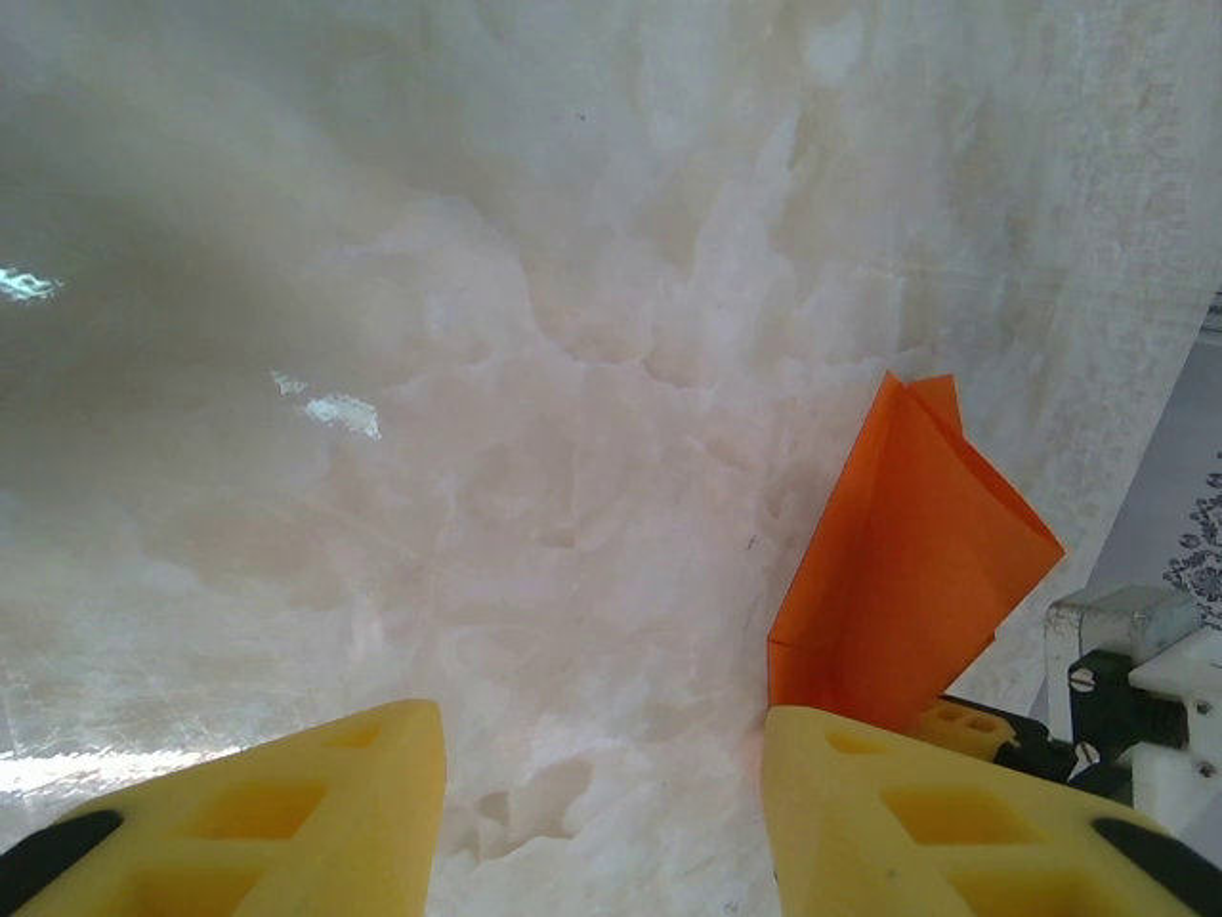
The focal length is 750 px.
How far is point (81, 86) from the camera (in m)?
0.088
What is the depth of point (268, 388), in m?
0.114
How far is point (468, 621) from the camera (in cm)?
15.7
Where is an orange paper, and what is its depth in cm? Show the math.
Pixel: (927, 549)
Edge pixels: (821, 522), (1012, 609)
Apparent size = sqrt((1012 - 821)^2 + (609 - 522)^2) = 210 px
True size: about 6.5 cm
Depth = focal length * true size / apparent size = 750 * 6.5 / 210 = 23.2 cm
